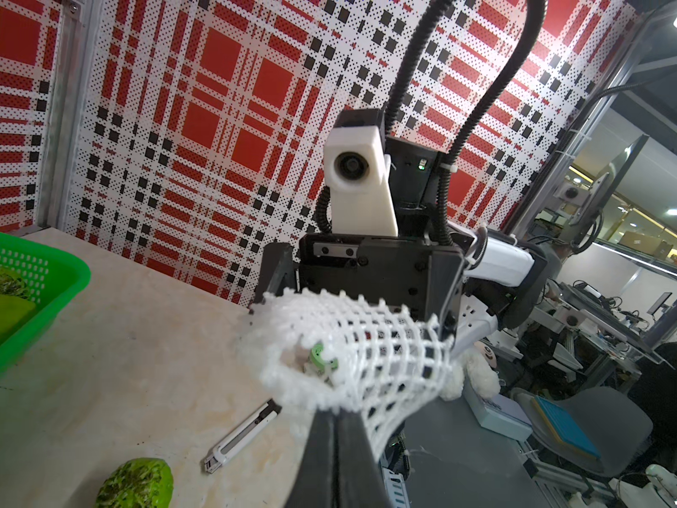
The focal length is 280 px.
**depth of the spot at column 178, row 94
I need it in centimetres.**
59.9 centimeters

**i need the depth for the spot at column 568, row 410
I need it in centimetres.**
136.7 centimeters

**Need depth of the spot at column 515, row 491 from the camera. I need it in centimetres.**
61.8 centimeters

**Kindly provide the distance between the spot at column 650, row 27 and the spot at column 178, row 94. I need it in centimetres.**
98.2 centimeters

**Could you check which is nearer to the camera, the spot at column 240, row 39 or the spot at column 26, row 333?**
the spot at column 26, row 333

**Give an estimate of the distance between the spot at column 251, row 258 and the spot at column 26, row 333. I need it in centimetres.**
43.6 centimeters

